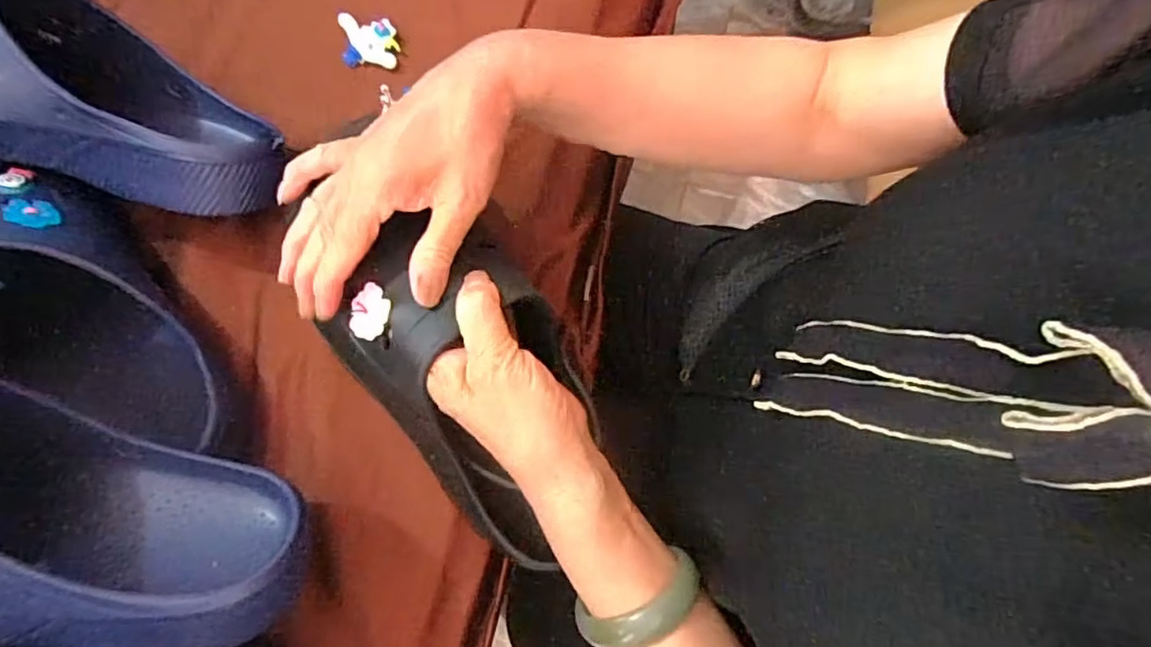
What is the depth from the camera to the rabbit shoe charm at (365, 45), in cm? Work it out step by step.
Opposite edges: (343, 51), (402, 51)
Actual size across the view ≈ 4.2 cm
Size in pixels = 402 - 343 = 59 px
Focal length ≈ 620 px
Distance from the camera = focal length · actual size / size in pixels = 620 · 4.2 / 59 = 44.1 cm
